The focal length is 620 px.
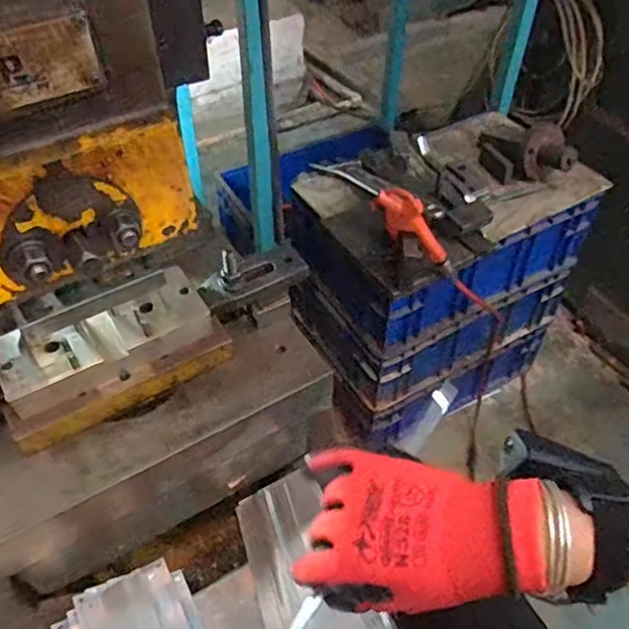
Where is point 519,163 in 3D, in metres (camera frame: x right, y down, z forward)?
(0.351, -0.258, 1.065)

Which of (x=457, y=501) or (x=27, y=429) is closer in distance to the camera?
(x=457, y=501)

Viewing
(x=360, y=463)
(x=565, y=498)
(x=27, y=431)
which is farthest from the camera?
(x=27, y=431)

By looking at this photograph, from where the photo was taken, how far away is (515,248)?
1.063m

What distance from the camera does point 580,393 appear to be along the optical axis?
139.9 centimetres

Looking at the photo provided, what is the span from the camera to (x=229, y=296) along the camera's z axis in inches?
23.83

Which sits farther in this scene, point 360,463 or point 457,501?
point 360,463

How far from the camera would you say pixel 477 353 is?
3.997 feet

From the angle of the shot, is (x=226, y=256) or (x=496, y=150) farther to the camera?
(x=496, y=150)

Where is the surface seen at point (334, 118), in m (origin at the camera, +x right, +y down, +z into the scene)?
(0.065, -0.646, 2.049)

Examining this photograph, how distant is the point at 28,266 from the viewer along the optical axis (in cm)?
38.0

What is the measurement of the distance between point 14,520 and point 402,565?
0.346 metres

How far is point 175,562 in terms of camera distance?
1076 mm

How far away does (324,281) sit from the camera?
113.1cm

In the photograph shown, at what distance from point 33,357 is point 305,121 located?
168.5cm

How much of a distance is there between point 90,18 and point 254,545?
0.493 m

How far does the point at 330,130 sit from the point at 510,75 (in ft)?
2.740

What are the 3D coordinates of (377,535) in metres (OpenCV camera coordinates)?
(0.034, 0.121, 0.335)

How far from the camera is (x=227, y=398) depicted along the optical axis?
0.586m

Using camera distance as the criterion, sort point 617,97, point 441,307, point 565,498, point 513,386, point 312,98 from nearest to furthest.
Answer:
point 565,498
point 441,307
point 617,97
point 513,386
point 312,98

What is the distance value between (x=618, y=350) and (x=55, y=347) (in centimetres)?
126.2

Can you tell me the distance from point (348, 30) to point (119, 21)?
8.002ft

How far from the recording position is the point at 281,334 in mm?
630
